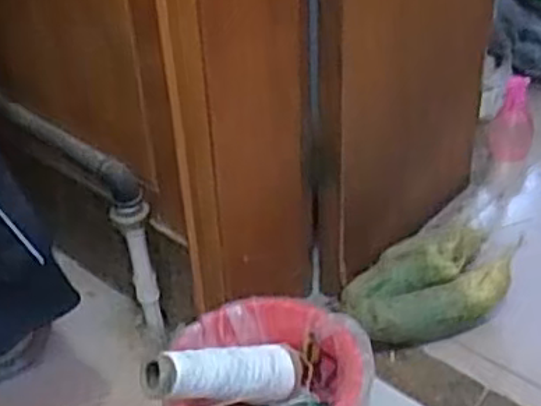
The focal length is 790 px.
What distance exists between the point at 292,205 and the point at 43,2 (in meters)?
0.441

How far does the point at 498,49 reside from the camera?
5.821 feet

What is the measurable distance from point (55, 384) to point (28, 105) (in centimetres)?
42.6

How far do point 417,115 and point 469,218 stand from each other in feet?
1.033

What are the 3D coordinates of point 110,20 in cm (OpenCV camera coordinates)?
(-19.8, -22.6, 96.8)

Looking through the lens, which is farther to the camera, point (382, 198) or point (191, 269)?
point (382, 198)

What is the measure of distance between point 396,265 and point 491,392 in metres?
0.225

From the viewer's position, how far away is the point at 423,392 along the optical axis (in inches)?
43.80

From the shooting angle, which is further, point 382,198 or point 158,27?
point 382,198

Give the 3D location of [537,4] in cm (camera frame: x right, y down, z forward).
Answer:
(59.8, -44.4, 180.0)

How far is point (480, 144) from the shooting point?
5.133ft

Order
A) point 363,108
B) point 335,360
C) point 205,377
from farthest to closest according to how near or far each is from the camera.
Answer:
point 363,108
point 335,360
point 205,377

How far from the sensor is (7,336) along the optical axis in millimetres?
890

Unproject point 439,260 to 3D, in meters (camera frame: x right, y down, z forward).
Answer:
(0.251, 0.085, 1.185)

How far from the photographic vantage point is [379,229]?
1247 millimetres

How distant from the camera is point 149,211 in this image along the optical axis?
1.078 metres

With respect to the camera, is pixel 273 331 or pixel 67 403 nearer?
pixel 273 331

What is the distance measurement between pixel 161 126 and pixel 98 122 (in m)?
0.163

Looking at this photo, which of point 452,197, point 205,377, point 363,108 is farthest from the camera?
point 452,197

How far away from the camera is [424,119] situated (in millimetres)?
1260

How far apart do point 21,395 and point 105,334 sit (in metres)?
0.148

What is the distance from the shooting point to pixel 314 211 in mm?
1185

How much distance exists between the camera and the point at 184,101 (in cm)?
92.0
